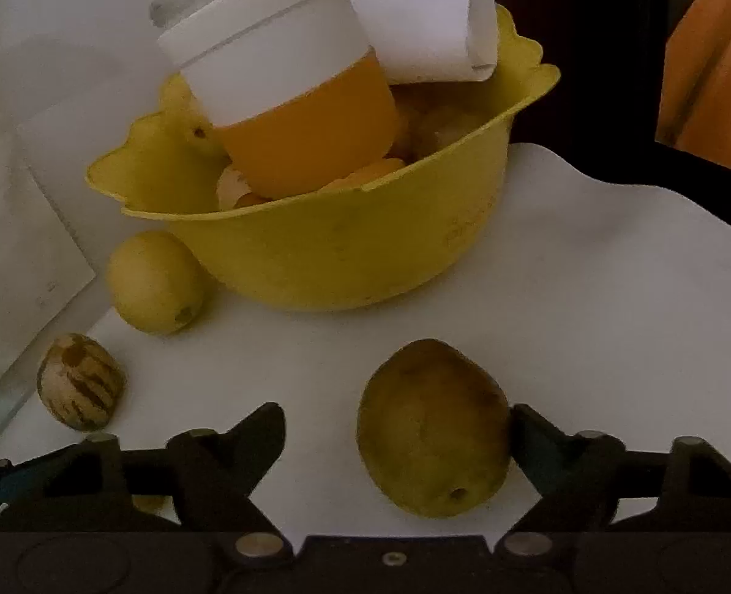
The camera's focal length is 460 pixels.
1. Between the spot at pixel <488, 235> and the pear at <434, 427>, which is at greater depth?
spot at pixel <488, 235>
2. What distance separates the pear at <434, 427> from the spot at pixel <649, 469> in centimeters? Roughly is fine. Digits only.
6
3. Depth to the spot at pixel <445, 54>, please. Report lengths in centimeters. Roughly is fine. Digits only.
17
